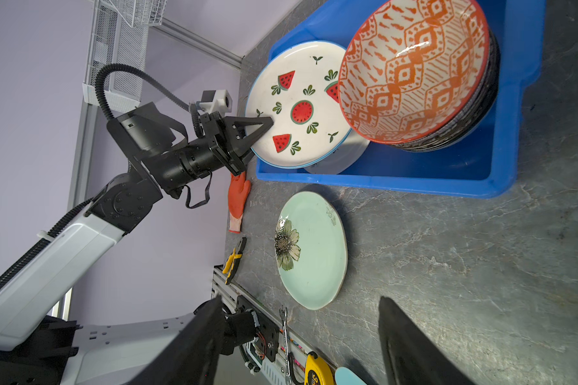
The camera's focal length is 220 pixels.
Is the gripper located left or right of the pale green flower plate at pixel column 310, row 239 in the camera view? Left
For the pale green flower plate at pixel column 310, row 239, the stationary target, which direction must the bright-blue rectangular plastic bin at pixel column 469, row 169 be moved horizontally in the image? Left
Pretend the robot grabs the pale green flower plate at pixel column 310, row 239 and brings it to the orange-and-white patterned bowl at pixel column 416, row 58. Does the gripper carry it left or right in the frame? Right
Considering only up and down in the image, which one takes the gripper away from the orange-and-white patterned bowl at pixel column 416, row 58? Down
